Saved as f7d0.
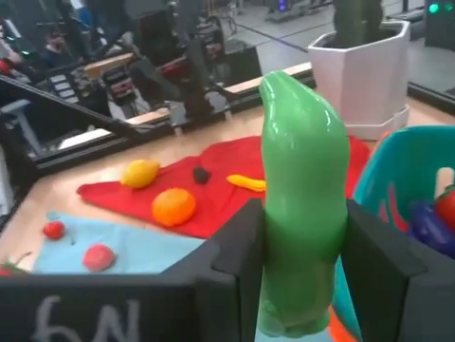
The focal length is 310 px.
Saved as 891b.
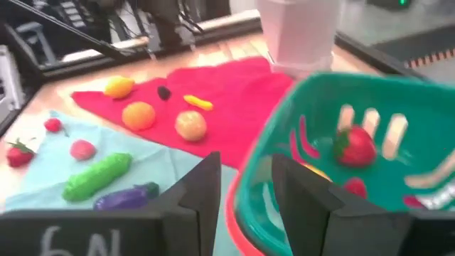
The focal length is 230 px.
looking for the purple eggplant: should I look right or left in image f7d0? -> Right
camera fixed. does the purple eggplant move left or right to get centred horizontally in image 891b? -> Right
